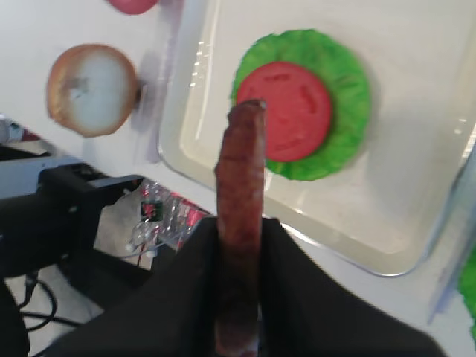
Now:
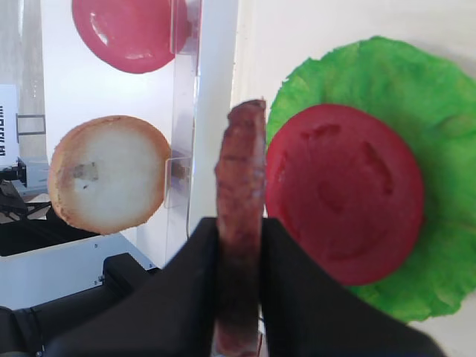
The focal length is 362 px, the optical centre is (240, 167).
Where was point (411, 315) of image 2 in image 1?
[316, 176]
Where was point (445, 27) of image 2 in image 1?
[346, 30]
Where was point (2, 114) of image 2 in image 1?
out of view
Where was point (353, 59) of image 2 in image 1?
[300, 38]
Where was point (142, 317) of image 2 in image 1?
on the gripper
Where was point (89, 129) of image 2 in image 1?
[85, 52]
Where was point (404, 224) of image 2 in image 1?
[318, 128]
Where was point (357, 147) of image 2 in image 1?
[298, 87]
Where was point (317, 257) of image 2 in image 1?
[267, 149]
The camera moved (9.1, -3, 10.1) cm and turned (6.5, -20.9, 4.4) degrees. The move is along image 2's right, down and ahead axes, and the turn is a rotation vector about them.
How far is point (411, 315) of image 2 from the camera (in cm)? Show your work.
In image 1: (316, 176)
Lens distortion: small
Without the rotation = (316, 176) rotated by (-6.5, 20.9, -4.4) degrees = (477, 210)
Disparity in y = 210 - 315 = -105 px
Pixels from centre = 210 - 167 = 43 px
Depth = (focal length × move down - pixels from centre × move ahead) / disparity = (362 × (-3) - 43 × 10.1) / (-105) = (-1086 - 434.3) / (-105) = -1520.3 / (-105) = 14.5 cm
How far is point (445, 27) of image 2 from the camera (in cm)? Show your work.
In image 1: (346, 30)
Lens distortion: small
Without the rotation = (346, 30) rotated by (-6.5, 20.9, -4.4) degrees = (494, 40)
Disparity in x = 494 - 445 = 49 px
Pixels from centre = 494 - 240 = 254 px
Depth = (focal length × move right - pixels from centre × move ahead) / disparity = (362 × 9.1 - 254 × 10.1) / 49 = (3294.2 - 2565.4) / 49 = 728.8 / 49 = 14.9 cm
